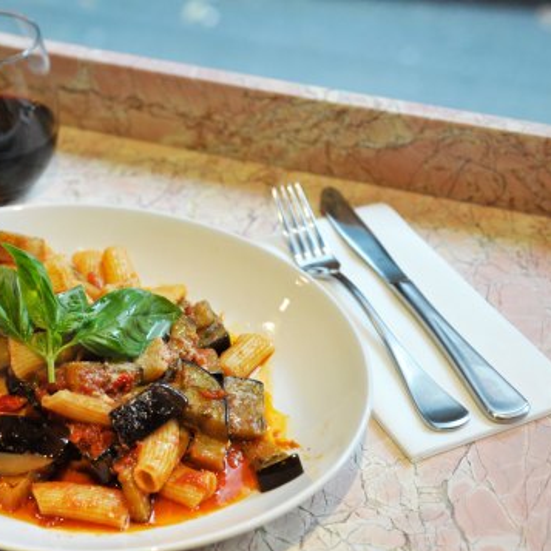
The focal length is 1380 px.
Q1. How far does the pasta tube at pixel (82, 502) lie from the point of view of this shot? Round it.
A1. Around 58 cm

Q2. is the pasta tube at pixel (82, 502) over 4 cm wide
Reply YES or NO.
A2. NO

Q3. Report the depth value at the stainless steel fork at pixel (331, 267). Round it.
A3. Around 72 cm

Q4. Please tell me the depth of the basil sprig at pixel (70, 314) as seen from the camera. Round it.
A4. Around 62 cm

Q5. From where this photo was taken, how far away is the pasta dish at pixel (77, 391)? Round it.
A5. Around 61 cm

